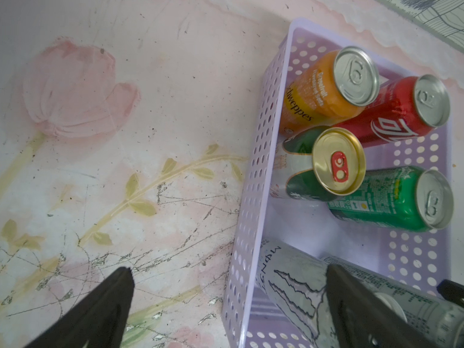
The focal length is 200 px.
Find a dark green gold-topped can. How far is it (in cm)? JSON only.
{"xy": [339, 160], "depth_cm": 17.1}
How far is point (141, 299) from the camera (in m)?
0.221
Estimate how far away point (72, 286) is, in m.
0.205
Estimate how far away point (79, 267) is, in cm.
20.9
